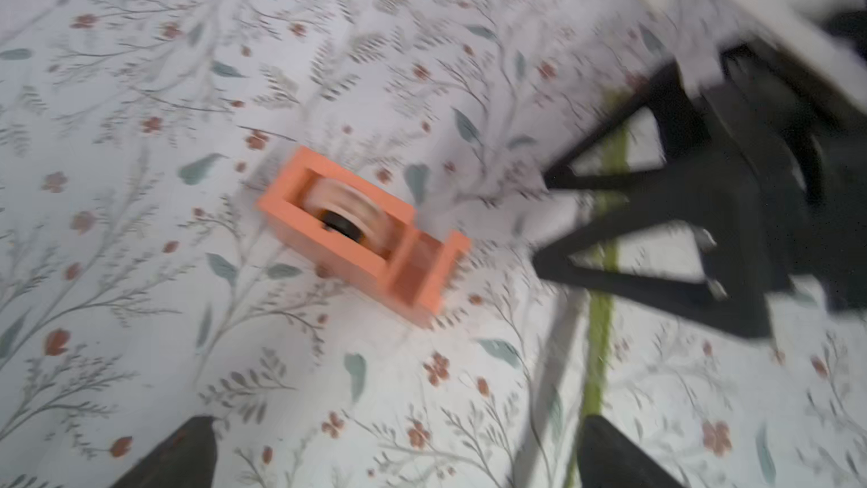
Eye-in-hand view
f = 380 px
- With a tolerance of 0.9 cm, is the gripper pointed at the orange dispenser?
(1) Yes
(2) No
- 2
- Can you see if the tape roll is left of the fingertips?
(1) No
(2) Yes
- 2
